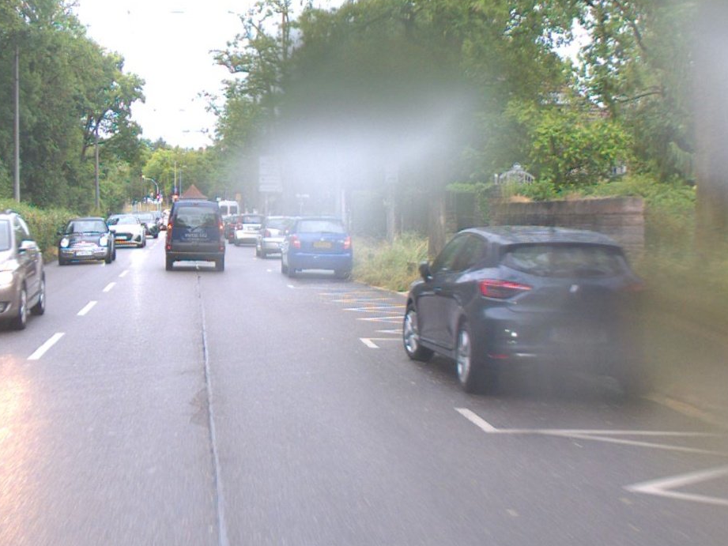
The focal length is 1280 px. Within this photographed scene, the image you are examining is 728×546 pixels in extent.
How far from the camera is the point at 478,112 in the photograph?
5241 cm

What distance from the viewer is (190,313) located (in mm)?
19658

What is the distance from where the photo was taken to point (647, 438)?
373 inches

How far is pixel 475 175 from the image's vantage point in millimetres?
42670

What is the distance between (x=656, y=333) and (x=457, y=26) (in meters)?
12.3

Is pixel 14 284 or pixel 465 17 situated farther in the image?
pixel 465 17

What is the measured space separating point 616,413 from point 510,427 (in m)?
1.42

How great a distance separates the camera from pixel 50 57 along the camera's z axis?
251 ft

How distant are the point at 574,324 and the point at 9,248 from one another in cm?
918

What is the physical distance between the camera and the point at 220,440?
28.5 feet

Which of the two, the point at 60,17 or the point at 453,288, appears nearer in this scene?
the point at 453,288

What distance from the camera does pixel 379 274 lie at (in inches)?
1149

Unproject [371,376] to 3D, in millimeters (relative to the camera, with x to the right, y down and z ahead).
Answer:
(65, 953, 12489)

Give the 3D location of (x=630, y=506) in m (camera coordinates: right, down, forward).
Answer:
(1.43, 1.20, 7.18)

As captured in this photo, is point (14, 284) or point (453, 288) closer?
point (453, 288)

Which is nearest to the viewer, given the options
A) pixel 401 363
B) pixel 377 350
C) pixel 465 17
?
pixel 401 363

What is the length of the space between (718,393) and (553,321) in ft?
4.68

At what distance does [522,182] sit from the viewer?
125ft

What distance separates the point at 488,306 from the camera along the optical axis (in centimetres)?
1133

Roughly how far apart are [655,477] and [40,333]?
1022 cm

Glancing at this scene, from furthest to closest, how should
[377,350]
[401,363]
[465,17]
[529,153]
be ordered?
[529,153], [465,17], [377,350], [401,363]

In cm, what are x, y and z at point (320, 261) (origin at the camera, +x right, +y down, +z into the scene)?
(-107, -27, 3158)

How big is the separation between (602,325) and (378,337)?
19.0ft
